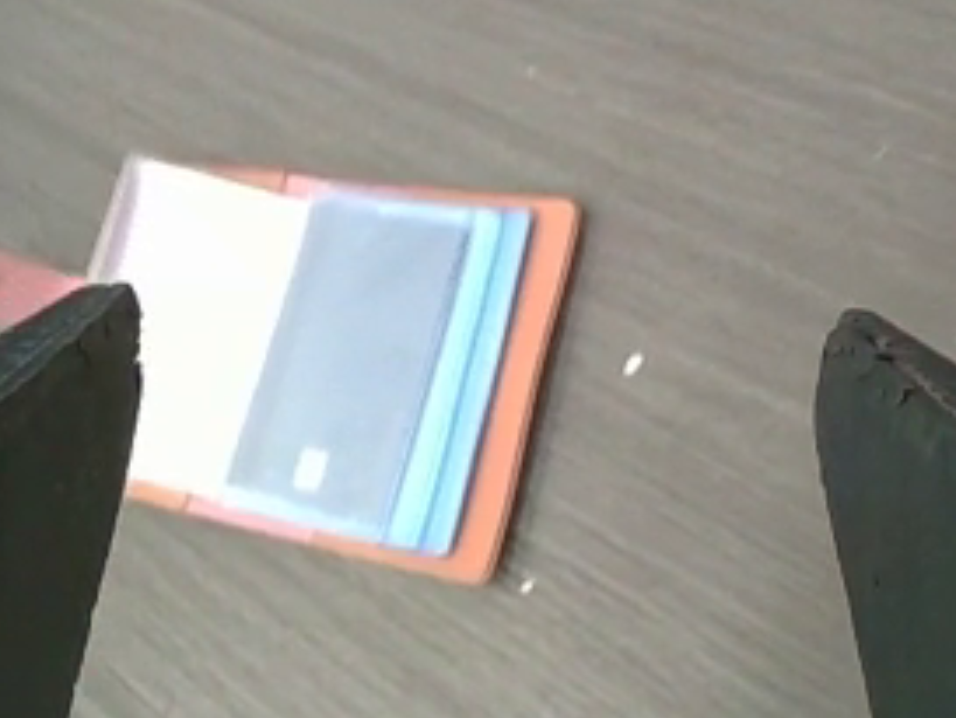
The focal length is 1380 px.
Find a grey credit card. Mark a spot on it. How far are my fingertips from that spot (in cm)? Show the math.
Where the fingertips would meet: pixel (469, 329), depth ≈ 14.9 cm
Grey credit card: pixel (330, 429), depth ≈ 37.8 cm
Forward = object depth - fingertip depth = 37.8 - 14.9 = 22.9 cm
Right of the fingertips ≈ -4.2 cm
Down from the fingertips ≈ 5.5 cm
Total distance = √(forward² + right² + down²) = √(22.9² + (-4.2)² + 5.5²) = 23.9 cm
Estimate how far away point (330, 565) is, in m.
0.370
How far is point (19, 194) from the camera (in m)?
0.473
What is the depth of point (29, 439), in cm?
11.5
